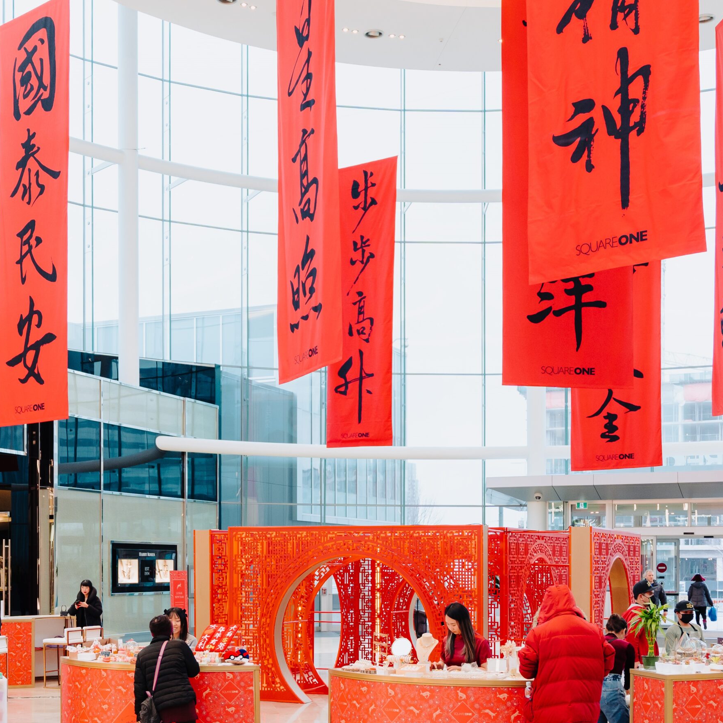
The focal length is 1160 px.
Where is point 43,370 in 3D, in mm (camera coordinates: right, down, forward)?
(-2414, 68, 8780)

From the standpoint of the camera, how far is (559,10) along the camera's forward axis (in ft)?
19.6

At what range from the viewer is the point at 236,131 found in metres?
25.5

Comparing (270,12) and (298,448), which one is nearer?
(270,12)

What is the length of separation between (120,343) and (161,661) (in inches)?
537

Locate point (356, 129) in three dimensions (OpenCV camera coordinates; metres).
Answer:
(-0.10, -5.29, 26.36)

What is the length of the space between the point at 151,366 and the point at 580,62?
1769cm

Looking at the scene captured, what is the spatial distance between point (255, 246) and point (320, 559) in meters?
13.6

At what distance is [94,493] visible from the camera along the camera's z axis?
19.3 metres

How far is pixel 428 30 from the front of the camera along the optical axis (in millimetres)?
17873

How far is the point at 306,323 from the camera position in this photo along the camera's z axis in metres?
6.72

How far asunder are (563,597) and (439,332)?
19.2 metres

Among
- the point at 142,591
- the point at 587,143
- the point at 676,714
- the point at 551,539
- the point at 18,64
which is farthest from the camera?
the point at 142,591

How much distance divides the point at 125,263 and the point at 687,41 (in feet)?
55.1

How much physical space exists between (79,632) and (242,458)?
10074 mm

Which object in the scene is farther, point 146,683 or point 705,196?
point 705,196

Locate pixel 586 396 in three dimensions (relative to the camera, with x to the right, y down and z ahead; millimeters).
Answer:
(2008, 313, 10395)

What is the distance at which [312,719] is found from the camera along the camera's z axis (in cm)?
1182

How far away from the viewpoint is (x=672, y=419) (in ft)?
84.1

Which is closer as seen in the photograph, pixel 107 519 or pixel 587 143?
pixel 587 143

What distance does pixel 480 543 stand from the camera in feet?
40.9

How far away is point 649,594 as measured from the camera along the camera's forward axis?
10.4 metres

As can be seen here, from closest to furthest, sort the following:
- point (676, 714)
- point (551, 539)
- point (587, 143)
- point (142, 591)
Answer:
point (587, 143)
point (676, 714)
point (551, 539)
point (142, 591)
